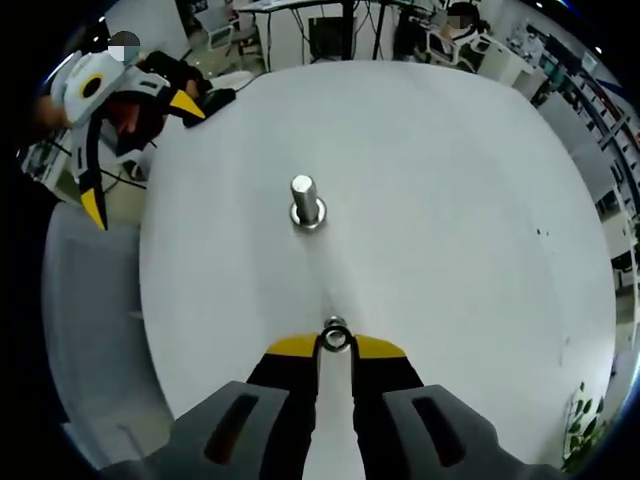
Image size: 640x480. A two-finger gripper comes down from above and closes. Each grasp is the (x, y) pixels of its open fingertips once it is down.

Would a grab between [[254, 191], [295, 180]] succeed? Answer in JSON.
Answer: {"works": false, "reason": "misses"}

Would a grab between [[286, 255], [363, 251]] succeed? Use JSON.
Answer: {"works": false, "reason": "misses"}

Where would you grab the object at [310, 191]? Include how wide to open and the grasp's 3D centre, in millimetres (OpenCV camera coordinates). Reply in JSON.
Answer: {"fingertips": [[284, 207], [328, 196]], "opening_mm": 40, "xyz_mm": [-18, -37, 184]}

